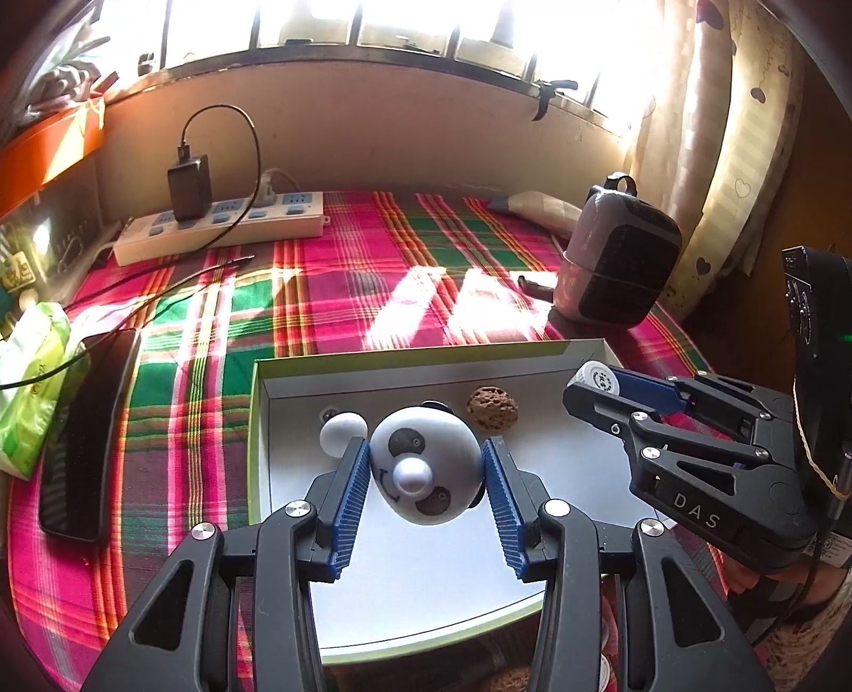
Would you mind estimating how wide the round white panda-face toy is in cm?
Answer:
3.9
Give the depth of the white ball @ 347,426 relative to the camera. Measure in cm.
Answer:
15.5
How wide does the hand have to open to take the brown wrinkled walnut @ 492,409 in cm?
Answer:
2.9
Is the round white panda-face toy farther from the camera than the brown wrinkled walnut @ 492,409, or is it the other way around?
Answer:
brown wrinkled walnut
